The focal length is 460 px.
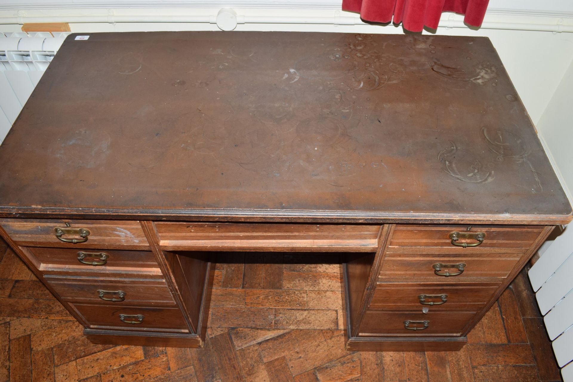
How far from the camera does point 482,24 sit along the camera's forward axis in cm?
178

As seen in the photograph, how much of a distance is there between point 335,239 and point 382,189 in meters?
0.21

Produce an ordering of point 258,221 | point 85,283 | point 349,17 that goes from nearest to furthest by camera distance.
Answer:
point 258,221 < point 85,283 < point 349,17

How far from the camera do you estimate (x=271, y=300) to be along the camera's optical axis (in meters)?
2.02

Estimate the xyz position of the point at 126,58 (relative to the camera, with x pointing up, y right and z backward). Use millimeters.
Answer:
(468, -562, -1603)

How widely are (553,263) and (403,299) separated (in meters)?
0.73

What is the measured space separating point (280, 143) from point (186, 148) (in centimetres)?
28

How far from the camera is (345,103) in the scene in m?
1.46

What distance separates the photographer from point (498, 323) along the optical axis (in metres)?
1.97

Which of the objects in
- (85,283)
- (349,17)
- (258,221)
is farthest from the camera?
(349,17)

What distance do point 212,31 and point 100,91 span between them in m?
0.48

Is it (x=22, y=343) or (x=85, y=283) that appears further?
(x=22, y=343)

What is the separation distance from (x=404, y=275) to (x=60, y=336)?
1.44 metres

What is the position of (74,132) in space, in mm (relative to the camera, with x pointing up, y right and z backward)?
(177, -639, -1371)

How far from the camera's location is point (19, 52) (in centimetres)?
182

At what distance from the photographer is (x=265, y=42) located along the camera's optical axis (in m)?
1.66

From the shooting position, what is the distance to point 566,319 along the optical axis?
5.65 ft

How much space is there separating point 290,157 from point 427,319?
85cm

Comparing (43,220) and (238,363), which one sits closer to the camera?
(43,220)

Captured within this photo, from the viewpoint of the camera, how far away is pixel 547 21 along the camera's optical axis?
1.76 m

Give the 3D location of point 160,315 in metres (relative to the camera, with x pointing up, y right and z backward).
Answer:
(-0.46, -0.47, -1.70)

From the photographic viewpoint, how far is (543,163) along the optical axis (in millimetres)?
1294
